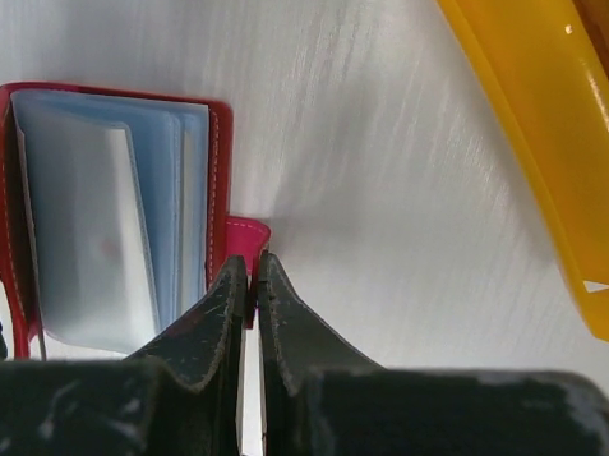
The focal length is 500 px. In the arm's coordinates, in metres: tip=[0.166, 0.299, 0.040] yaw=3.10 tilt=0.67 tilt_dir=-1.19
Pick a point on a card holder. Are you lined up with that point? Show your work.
Card holder: pixel (119, 110)
Where the gripper would land if it went straight down: (283, 232)
Error right in the picture ≈ -0.053 m
Error up in the picture ≈ 0.042 m
Picture right, in the arm's axes = (cos(yaw), sin(yaw)) = (cos(3.10), sin(3.10)) = (-0.999, 0.042)
Picture up, in the arm's axes = (-sin(yaw), cos(yaw)) = (-0.042, -0.999)
Move = error right × picture right + error up × picture up = -0.053 × (-0.999, 0.042) + 0.042 × (-0.042, -0.999) = (0.051, -0.044) m
New position = tip + move = (0.166, 0.299) + (0.051, -0.044) = (0.217, 0.255) m
Distance to move = √(0.051² + (-0.044)²) = 0.067 m
Lined up (within 0.02 m)? 0.067 ≥ 0.02, so no
